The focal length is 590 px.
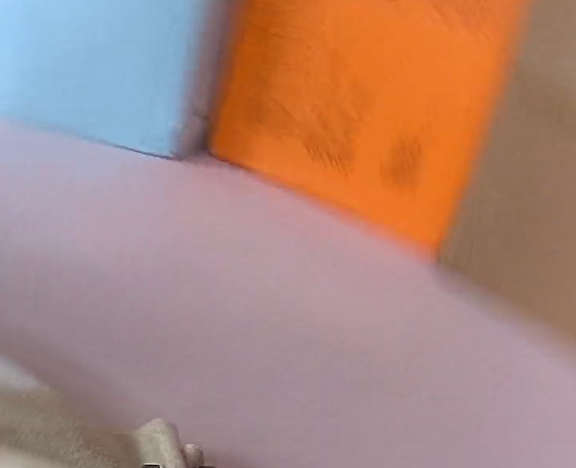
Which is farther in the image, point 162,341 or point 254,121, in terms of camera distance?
point 254,121

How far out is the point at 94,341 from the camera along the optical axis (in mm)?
213

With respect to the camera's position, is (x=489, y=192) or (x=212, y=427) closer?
(x=212, y=427)

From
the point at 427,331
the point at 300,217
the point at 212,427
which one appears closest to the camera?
the point at 212,427

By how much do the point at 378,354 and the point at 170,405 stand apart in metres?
0.11

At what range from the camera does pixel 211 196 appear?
391 millimetres

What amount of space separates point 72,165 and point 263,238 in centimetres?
13.8

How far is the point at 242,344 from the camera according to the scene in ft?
0.80

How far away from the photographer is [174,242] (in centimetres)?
31.5

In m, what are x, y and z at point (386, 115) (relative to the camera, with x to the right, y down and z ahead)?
(0.068, -0.081, 0.403)

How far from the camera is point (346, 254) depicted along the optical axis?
36.9 cm

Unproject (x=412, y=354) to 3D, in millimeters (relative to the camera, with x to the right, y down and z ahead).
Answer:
(61, 55, 280)

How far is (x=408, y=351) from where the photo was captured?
11.04 inches

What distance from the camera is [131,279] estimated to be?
0.868 feet

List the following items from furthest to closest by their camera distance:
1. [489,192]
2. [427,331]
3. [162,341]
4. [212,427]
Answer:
[489,192] → [427,331] → [162,341] → [212,427]

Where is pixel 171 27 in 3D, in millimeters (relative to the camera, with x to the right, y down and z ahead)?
(-76, -147, 402)

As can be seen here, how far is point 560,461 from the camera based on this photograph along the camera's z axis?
0.24m

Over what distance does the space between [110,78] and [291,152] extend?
0.468ft

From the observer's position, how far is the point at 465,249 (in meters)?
0.37

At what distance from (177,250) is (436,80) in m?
0.21

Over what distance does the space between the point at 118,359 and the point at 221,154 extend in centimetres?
28.0

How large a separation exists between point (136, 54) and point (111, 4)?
0.04m

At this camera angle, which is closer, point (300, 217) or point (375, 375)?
point (375, 375)
